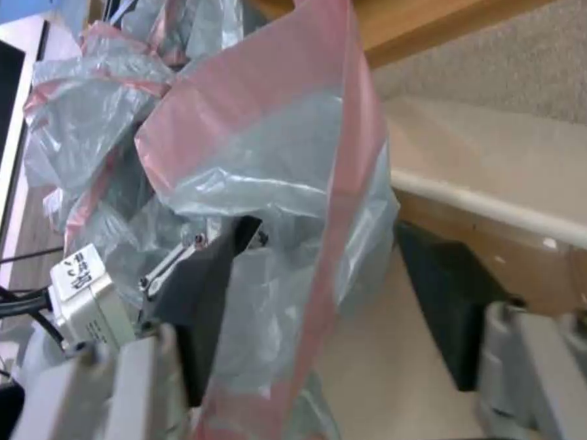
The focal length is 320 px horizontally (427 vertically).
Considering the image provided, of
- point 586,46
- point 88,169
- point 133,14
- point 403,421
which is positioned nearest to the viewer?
point 586,46

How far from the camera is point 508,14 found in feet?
1.433

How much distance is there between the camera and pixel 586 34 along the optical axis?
0.379 meters

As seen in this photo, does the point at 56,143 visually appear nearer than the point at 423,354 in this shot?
No

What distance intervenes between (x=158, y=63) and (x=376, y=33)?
0.404 m

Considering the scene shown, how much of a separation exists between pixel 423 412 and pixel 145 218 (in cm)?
54.3

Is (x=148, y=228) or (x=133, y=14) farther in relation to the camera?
(x=133, y=14)

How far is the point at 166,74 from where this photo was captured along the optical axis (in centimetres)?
60.4

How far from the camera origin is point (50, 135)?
63.2 centimetres

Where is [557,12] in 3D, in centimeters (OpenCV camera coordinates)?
(34.1, -20.1, 40.3)

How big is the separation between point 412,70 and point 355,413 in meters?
0.443

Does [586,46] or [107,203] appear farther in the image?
[107,203]

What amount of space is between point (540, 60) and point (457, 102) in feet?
0.341

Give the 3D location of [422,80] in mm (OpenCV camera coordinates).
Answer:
(214, -174, 522)

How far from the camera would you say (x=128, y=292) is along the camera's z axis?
1.888 ft

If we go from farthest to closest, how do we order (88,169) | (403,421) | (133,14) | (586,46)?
(133,14) → (88,169) → (403,421) → (586,46)

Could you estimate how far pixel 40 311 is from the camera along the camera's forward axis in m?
0.468

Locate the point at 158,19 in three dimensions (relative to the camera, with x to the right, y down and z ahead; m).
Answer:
(-0.341, -0.382, 0.793)

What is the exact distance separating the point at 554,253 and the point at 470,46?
254 millimetres

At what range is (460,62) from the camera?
1.581ft

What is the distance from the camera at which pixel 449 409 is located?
0.442m

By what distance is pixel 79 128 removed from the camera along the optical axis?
61.4 centimetres

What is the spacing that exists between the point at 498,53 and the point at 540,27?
49mm
